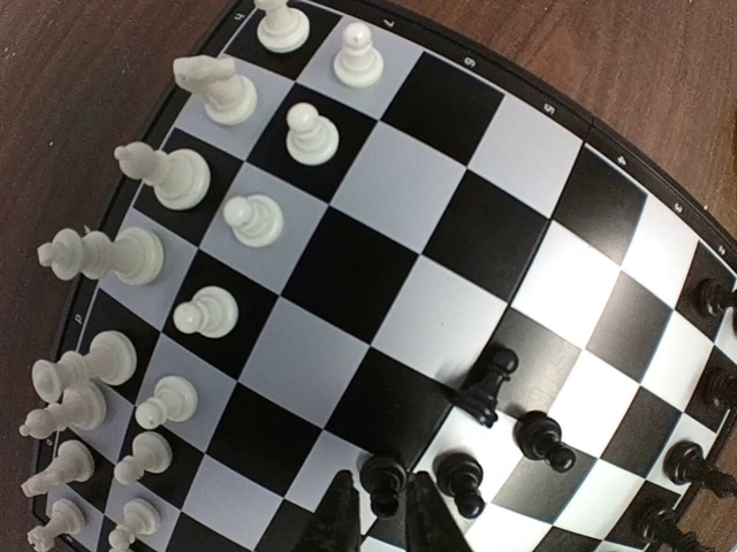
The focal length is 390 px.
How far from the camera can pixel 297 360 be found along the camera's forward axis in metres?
0.117

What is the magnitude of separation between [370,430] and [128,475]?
8.1 cm

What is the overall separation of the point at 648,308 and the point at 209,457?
165 millimetres

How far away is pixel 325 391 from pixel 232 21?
0.136 meters

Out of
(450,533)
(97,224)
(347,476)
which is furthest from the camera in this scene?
(97,224)

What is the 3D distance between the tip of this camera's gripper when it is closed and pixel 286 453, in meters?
0.040

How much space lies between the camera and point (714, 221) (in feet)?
0.388

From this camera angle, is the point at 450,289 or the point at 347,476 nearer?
the point at 347,476

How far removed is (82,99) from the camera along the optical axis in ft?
0.421

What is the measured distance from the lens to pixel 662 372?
0.390 feet

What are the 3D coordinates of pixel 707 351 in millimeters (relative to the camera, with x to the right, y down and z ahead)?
(135, 26, 119)

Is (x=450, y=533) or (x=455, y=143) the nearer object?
(x=450, y=533)

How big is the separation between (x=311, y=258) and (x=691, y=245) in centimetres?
14.3

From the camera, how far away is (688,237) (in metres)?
0.118

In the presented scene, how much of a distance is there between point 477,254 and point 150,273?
104mm

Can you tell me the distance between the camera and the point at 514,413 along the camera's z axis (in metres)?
0.118

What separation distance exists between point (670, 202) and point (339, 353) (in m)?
0.134

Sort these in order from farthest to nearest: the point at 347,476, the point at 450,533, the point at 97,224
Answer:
the point at 97,224 → the point at 347,476 → the point at 450,533

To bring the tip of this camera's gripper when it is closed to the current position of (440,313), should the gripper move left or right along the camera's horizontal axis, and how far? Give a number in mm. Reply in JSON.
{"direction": "right", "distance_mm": 18}

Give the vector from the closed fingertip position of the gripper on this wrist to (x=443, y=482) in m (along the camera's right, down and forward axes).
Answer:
(0.020, 0.009, 0.019)

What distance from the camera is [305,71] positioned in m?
0.114

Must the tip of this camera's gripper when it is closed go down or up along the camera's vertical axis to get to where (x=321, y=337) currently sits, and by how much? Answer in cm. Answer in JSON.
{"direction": "up", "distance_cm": 3.8}

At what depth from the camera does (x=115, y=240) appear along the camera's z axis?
0.349 ft

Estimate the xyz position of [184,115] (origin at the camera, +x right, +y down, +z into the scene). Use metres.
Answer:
(-0.067, -0.059, 0.113)

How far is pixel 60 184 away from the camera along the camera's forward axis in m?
0.130

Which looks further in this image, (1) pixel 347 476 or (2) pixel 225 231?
(2) pixel 225 231

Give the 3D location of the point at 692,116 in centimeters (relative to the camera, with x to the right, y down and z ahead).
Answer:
(15.1, -8.2, 13.3)
